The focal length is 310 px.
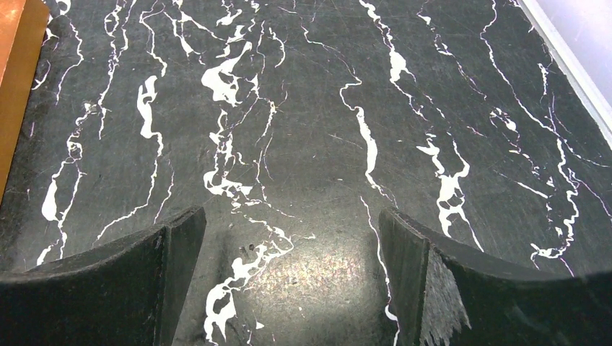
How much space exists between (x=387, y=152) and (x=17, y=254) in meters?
0.22

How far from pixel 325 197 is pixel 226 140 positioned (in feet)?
0.24

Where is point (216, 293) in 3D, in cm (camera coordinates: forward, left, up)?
(16.4, 4.8, -6.2)

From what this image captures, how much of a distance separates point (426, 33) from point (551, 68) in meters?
0.09

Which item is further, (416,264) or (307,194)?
(307,194)

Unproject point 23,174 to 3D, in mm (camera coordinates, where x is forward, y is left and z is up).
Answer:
(196, 179, 1)

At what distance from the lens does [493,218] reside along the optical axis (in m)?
0.18

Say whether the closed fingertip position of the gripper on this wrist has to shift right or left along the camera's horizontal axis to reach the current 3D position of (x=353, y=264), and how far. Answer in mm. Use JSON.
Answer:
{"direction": "right", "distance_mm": 33}

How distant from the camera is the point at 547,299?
0.159ft

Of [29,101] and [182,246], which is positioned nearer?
[182,246]

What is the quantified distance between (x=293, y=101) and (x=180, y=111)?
0.08 meters

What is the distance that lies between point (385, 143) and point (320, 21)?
116 millimetres

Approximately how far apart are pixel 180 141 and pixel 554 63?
0.27 metres

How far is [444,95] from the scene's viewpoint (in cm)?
21.1

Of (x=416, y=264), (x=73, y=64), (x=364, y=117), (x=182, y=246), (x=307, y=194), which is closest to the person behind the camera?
(x=416, y=264)

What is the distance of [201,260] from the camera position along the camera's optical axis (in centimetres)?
17.1

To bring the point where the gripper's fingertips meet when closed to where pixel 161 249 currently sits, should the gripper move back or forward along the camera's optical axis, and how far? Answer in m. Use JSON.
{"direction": "back", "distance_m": 0.045}

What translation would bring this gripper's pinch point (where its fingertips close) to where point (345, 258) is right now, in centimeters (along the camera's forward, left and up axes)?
(2.1, -2.9, -2.7)

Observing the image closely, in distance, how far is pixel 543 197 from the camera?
180 millimetres

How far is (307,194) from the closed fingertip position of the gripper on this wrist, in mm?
38

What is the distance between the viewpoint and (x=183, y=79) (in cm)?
22.3

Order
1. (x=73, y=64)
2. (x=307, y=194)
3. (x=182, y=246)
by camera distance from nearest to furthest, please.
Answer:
(x=182, y=246) < (x=307, y=194) < (x=73, y=64)

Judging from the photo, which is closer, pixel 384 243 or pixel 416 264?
pixel 416 264

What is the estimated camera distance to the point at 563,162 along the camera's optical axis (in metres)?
0.19

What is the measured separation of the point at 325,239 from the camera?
174 millimetres

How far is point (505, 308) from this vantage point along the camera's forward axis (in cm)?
5.8

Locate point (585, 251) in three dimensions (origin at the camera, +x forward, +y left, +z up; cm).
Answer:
(16.8, -15.1, -4.1)
